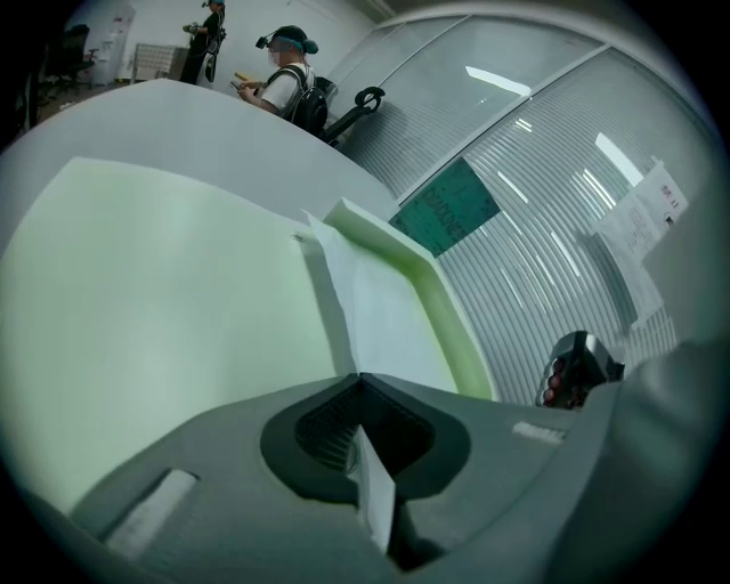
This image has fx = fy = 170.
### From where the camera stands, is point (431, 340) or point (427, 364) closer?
point (427, 364)

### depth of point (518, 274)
around 43.7 centimeters

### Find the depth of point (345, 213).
around 18.8 centimeters

